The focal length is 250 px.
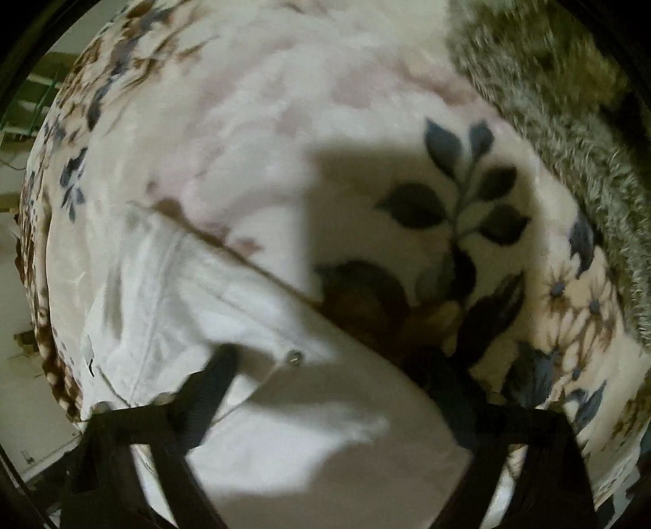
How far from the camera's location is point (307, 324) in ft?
0.315

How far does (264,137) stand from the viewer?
9.3 centimetres

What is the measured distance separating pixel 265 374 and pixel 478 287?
103 millimetres

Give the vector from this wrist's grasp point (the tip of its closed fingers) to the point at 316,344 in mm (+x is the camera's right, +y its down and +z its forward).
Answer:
(-4, -9, -35)

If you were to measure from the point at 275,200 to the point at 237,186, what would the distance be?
1.9 centimetres

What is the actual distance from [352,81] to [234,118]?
2.21 inches

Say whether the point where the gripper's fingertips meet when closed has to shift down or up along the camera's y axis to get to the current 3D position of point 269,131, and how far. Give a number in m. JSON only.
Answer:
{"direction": "up", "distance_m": 0.097}

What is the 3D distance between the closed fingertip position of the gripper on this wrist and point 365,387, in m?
0.040

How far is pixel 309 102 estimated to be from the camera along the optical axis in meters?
0.089

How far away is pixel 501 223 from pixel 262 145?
4.42 inches

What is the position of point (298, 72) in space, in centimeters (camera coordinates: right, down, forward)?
(-1.4, -9.6, 8.7)

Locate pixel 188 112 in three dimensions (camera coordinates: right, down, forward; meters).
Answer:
(-0.074, -0.088, 0.097)

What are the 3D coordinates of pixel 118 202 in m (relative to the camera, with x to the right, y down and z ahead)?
(-0.127, -0.046, 0.108)

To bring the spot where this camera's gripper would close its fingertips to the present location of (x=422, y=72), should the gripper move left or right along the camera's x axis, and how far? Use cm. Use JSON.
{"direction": "right", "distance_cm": 4.4}

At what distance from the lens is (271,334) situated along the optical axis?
0.320 feet

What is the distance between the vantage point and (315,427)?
0.094 meters

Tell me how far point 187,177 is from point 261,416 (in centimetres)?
11.9

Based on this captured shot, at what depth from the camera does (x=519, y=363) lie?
0.093 meters

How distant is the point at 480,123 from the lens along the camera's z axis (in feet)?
0.272

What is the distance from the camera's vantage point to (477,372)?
0.100 meters

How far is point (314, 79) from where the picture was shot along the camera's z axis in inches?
3.44

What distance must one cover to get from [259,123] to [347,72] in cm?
4.7
